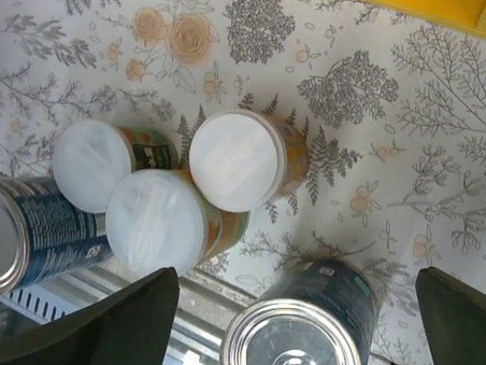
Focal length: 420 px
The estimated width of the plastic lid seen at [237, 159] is 2.6 in.
